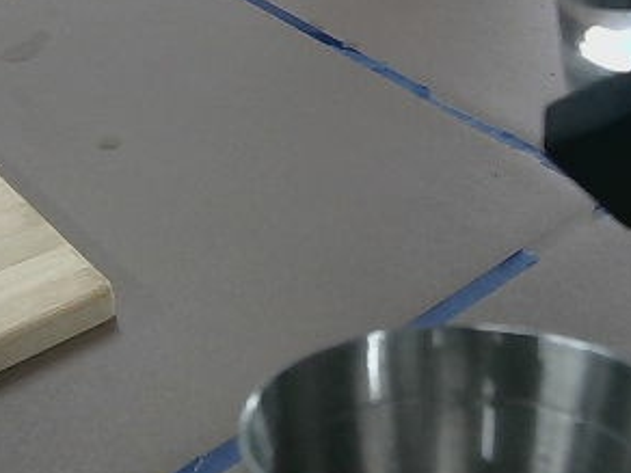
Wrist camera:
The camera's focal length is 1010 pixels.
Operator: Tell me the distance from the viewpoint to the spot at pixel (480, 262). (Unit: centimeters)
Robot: 45.7 centimeters.
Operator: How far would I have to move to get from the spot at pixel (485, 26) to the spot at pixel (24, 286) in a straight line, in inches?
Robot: 14.5 inches.
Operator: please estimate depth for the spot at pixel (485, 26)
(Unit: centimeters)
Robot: 65.1 centimeters.
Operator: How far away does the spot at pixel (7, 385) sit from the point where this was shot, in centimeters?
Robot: 38.9 centimeters.
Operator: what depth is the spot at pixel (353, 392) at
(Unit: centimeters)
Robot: 13.1 centimeters.
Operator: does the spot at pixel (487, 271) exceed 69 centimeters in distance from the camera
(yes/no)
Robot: No.
